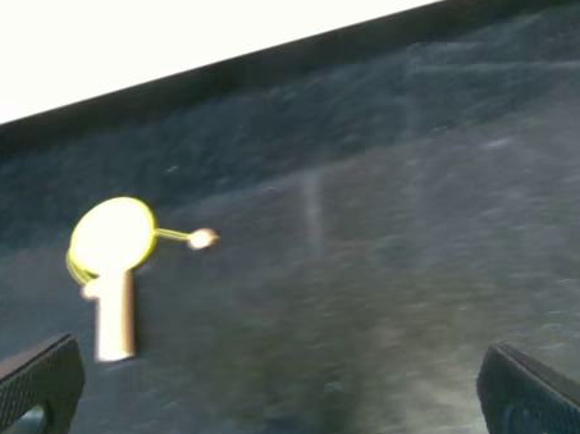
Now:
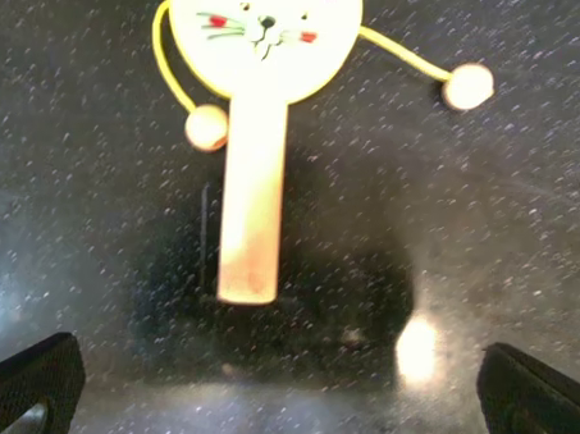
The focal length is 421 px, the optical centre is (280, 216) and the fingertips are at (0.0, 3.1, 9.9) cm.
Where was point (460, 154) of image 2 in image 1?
[212, 267]
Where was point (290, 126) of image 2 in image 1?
[134, 278]
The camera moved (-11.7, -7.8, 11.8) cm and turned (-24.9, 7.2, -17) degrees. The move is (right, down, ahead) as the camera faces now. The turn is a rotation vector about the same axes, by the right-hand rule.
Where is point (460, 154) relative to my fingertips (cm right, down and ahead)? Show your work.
In image 1: (212, 267)
Lens distortion: small
Corrected for the turn = (212, 267) rotated by (24.9, -7.2, 17) degrees = (167, 47)
Parallax in x = 167 - 460 = -293 px
Pixels from centre = 167 - 280 = -113 px
Depth = (focal length * move right - pixels from centre * move ahead) / parallax = (421 * (-11.7) - (-113) * 11.8) / (-293) = (-4925.7 - (-1333.4)) / (-293) = -3592.3 / (-293) = 12.3 cm
Right of the camera = (x - centre x) * depth / focal length = (460 - 280) * 12.3 / 421 = 5.3 cm
Down from the camera = (y - centre y) * depth / focal length = (154 - 216) * 12.3 / 421 = -1.8 cm
From the fingertips = (right, down, depth) - fingertips = (5.3, -1.8, 12.3) - (0.0, 3.1, 9.9) = (5.3, -4.9, 2.4) cm
Between the fingers? no
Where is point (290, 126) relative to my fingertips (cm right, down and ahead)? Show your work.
In image 1: (134, 278)
Lens distortion: small
Corrected for the turn = (134, 278) rotated by (24.9, -7.2, 17) degrees = (77, 31)
Parallax in x = 77 - 290 = -213 px
Pixels from centre = 77 - 280 = -203 px
Depth = (focal length * move right - pixels from centre * move ahead) / parallax = (421 * (-11.7) - (-203) * 11.8) / (-213) = (-4925.7 - (-2395.4)) / (-213) = -2530.3 / (-213) = 11.9 cm
Right of the camera = (x - centre x) * depth / focal length = (290 - 280) * 11.9 / 421 = 0.3 cm
Down from the camera = (y - centre y) * depth / focal length = (126 - 216) * 11.9 / 421 = -2.5 cm
From the fingertips = (right, down, depth) - fingertips = (0.3, -2.5, 11.9) - (0.0, 3.1, 9.9) = (0.3, -5.6, 2.0) cm
Between the fingers? no
